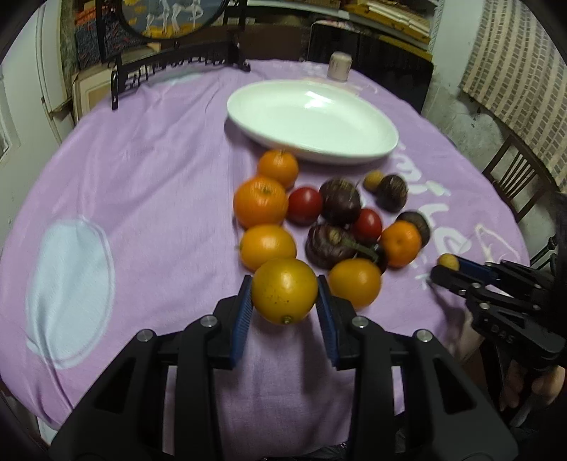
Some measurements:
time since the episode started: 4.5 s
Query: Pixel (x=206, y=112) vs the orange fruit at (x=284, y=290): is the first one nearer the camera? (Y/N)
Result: N
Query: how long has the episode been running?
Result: it's been running for 4.5 s.
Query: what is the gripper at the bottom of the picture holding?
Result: it's holding a round orange fruit between its two black fingers.
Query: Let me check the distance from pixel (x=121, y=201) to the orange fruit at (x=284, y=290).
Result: Close to 19.5 cm.
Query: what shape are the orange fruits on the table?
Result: they're round, roughly like balls.
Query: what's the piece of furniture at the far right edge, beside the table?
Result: it looks like a dark chair with a slatted back.
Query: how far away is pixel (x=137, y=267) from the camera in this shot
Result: Somewhere near 14.3 cm.
